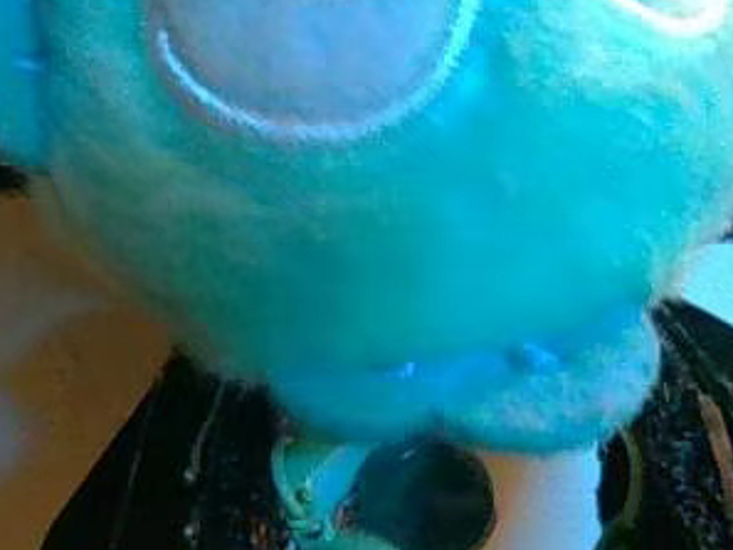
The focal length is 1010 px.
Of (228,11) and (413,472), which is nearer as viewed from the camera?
(228,11)

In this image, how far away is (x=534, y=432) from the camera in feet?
0.246

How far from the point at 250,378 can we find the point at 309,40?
0.084 ft

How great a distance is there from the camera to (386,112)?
0.217 ft

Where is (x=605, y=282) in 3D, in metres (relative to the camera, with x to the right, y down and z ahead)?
(0.017, 0.000, 0.073)

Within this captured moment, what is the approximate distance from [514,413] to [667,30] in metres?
0.030

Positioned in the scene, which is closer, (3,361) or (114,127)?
(114,127)

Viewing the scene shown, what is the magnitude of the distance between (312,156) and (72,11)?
0.065 ft

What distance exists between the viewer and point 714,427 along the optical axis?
84 millimetres

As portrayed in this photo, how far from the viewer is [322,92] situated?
0.216 feet

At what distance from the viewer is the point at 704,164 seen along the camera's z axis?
0.246ft

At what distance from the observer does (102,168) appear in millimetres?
70

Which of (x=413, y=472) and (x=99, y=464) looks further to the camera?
(x=413, y=472)

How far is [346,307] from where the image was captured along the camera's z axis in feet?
0.234

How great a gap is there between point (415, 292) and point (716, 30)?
0.103 feet

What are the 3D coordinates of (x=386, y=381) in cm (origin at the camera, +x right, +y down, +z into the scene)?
(0.1, 0.8, 7.4)

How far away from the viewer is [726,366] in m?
0.089

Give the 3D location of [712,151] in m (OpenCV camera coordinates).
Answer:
(0.026, -0.009, 0.075)

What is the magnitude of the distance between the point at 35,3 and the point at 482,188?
34 millimetres

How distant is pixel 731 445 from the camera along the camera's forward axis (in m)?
0.082
